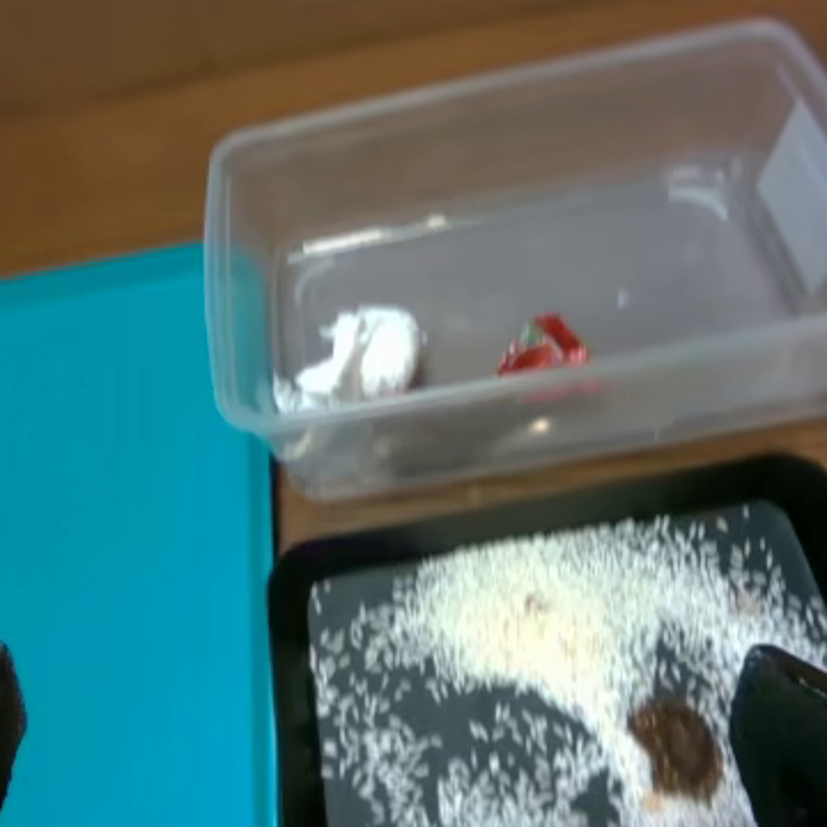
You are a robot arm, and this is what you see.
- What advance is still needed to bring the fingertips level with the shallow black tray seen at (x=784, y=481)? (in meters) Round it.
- 0.24 m
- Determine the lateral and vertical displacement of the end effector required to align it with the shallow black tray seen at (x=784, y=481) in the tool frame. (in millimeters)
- 198 mm right; 109 mm down
